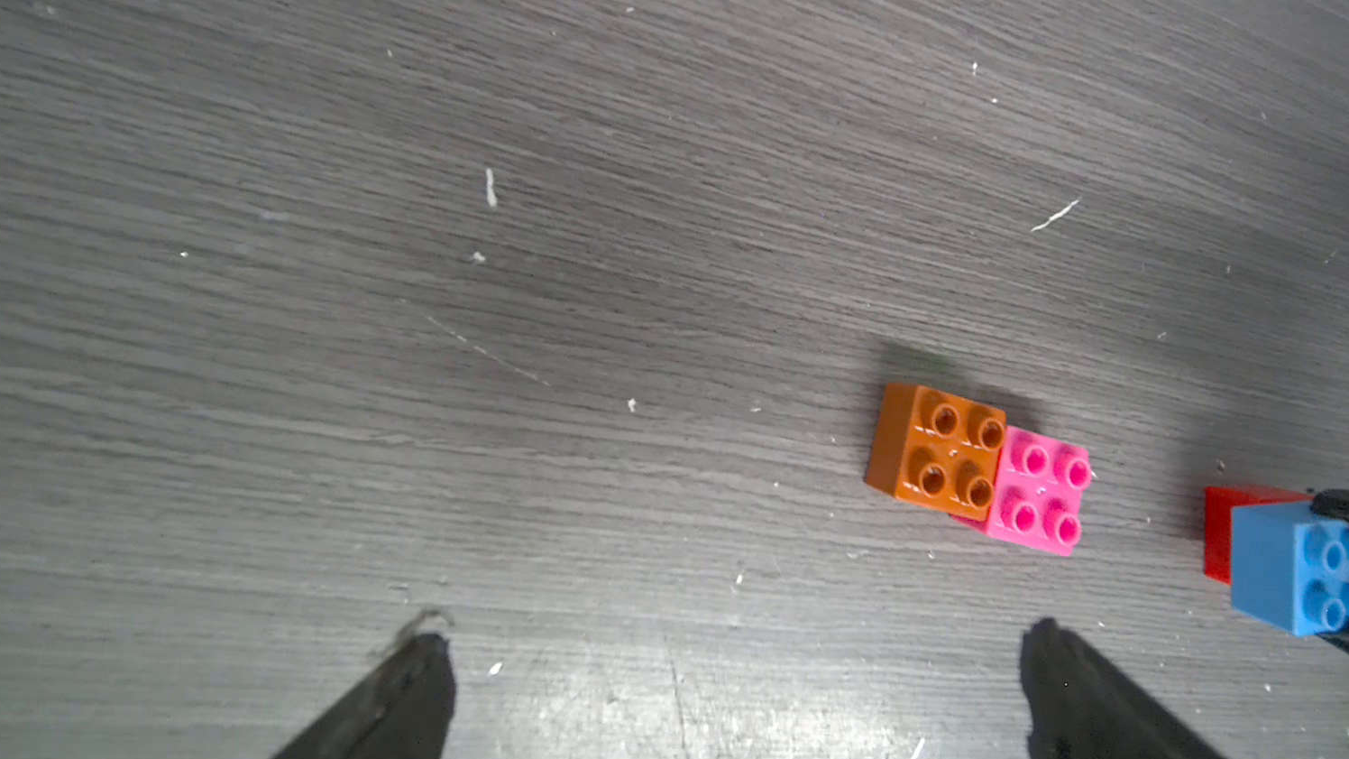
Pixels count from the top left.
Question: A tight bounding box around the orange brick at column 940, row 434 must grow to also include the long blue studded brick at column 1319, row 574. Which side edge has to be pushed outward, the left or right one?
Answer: right

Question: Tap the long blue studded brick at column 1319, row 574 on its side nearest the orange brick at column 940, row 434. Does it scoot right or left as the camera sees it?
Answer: right

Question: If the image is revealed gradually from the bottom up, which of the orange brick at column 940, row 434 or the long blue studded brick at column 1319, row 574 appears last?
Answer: the orange brick

